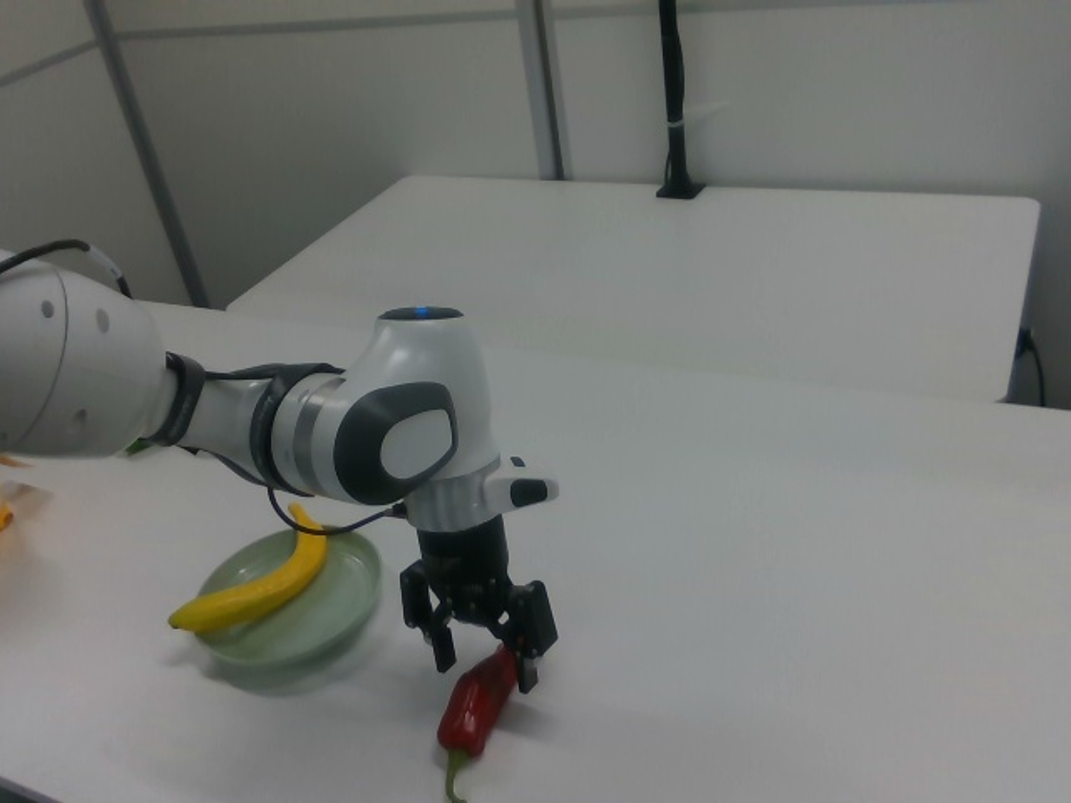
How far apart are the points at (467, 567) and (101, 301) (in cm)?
38.8
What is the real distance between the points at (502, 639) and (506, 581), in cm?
5.1
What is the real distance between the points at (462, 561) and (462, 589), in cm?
5.1
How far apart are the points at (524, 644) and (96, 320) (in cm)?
46.7
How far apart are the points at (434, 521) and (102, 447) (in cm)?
30.4
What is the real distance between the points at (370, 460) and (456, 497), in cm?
11.4
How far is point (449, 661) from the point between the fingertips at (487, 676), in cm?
4.3
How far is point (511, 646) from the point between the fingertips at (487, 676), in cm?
6.6
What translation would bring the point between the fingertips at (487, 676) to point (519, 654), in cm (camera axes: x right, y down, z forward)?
3.0, -3.2, -5.1
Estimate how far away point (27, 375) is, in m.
0.52
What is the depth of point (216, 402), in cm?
75.6
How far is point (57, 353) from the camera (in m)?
0.53
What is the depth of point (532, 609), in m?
0.85
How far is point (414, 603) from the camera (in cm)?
91.9
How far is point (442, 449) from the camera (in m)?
0.77
